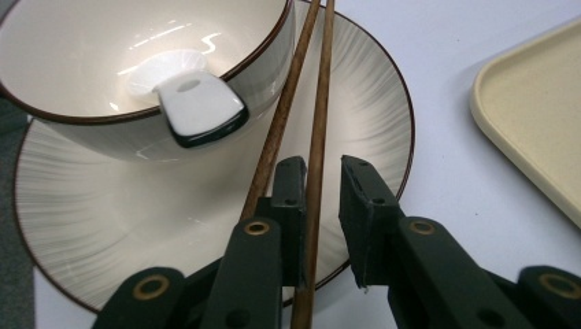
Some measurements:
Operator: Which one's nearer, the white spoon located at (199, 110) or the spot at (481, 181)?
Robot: The white spoon located at (199, 110).
